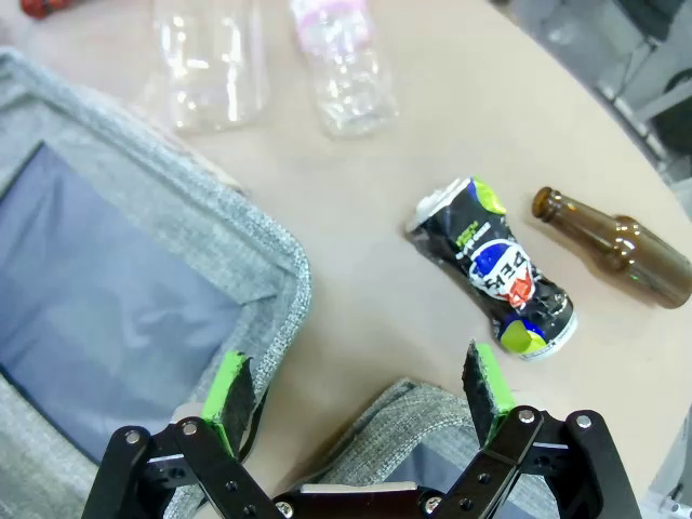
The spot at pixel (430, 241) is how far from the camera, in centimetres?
24.5 centimetres from the camera.
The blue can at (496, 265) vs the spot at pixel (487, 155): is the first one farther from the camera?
no
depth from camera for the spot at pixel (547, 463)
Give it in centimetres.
That's 9.0 centimetres.
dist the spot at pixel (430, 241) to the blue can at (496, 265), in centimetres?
My estimate is 4.6 centimetres.
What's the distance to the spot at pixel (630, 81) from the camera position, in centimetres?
Maybe 126.0 centimetres.
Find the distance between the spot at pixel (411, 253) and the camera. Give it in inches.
Looks like 11.0 inches.
